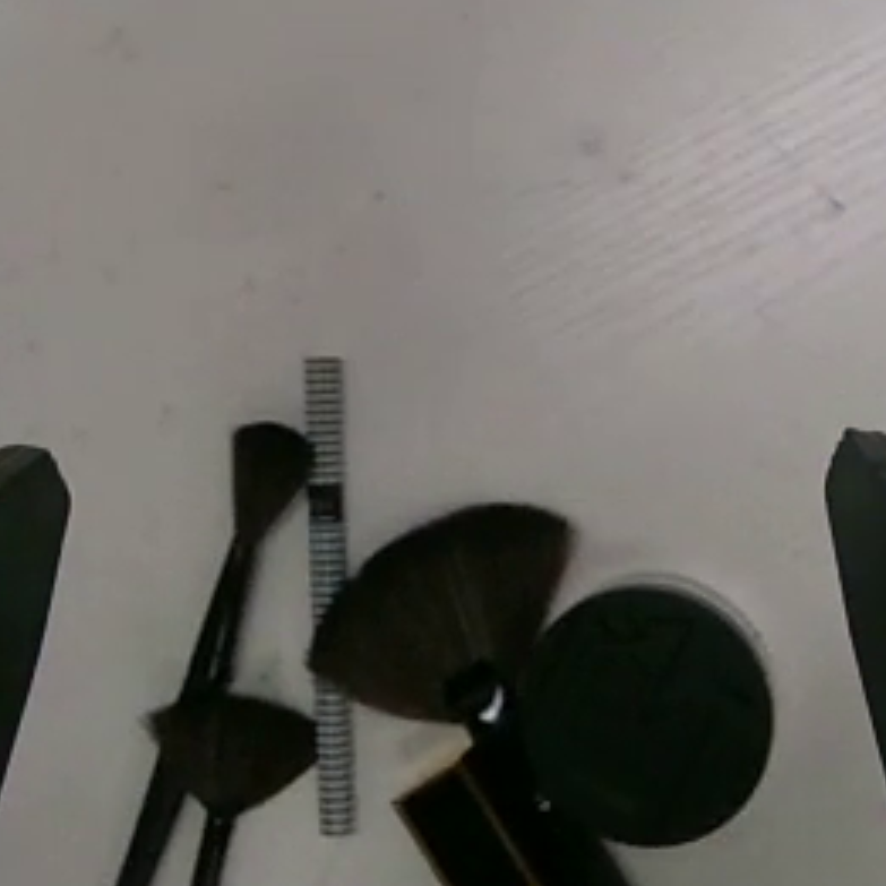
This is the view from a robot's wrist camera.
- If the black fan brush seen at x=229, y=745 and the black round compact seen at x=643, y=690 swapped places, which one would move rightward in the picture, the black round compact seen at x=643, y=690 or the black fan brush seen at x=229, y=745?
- The black fan brush.
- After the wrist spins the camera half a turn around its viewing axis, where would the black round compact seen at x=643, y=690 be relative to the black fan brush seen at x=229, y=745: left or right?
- Left.
